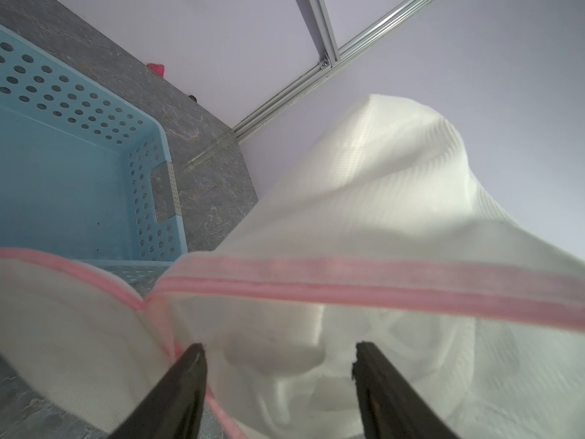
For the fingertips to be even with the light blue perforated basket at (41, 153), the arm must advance 0.222 m.
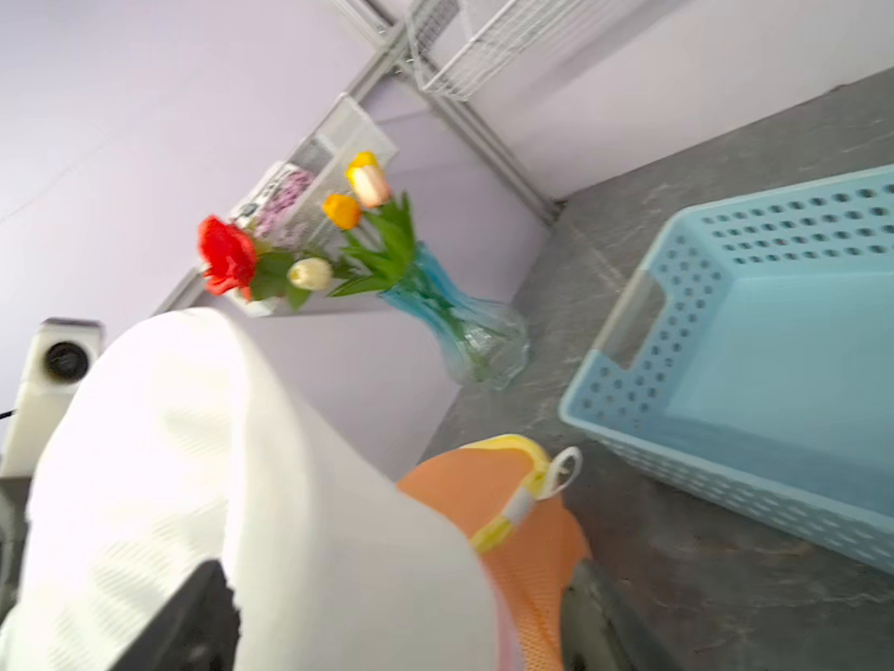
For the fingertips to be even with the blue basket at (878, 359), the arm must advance 0.235 m.
